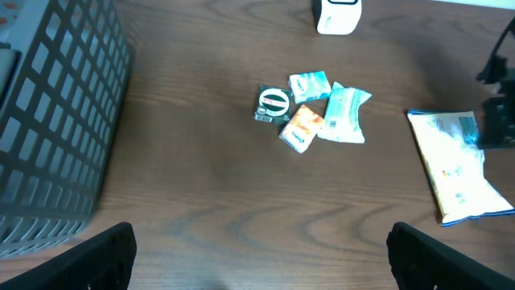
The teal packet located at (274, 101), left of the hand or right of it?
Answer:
right
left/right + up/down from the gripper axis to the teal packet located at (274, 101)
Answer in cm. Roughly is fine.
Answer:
right: 3 cm and down: 7 cm
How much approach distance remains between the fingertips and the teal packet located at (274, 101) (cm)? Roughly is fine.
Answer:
approximately 40 cm
